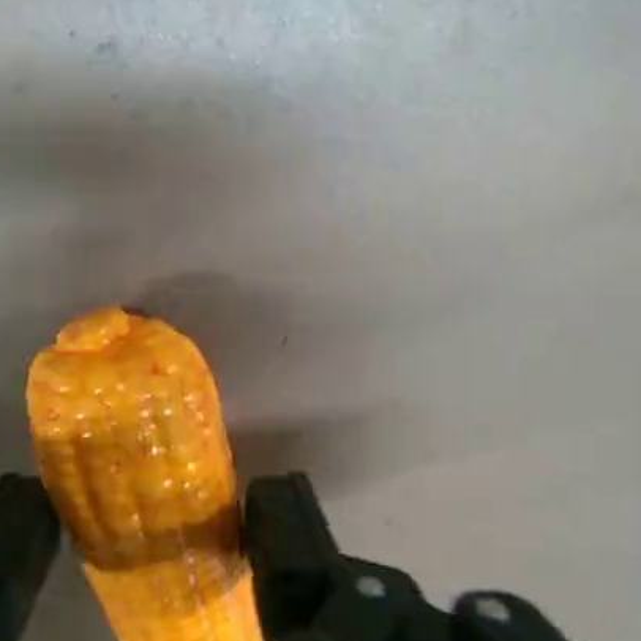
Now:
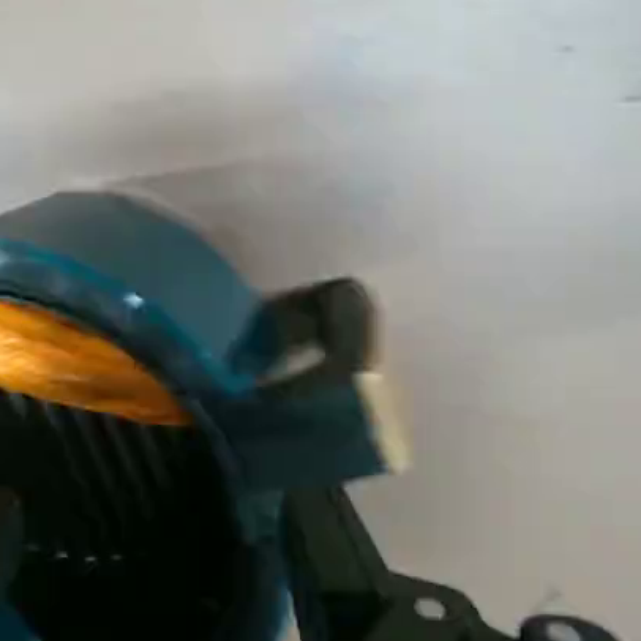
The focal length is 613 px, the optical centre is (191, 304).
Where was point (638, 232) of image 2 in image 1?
out of view
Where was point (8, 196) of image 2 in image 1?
out of view
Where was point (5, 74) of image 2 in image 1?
out of view
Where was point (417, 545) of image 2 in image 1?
out of view
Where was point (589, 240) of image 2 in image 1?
out of view
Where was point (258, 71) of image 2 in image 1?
out of view
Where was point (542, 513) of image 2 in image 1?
out of view
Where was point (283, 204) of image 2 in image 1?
out of view
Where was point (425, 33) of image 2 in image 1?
out of view
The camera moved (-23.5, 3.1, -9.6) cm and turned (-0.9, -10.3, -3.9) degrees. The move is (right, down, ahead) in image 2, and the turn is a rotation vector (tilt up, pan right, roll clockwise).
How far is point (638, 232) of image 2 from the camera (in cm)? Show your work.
In image 1: out of view, so can't triangulate
Depth ≈ 26.9 cm
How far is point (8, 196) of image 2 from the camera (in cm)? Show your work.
In image 1: out of view, so can't triangulate
Depth ≈ 31.3 cm
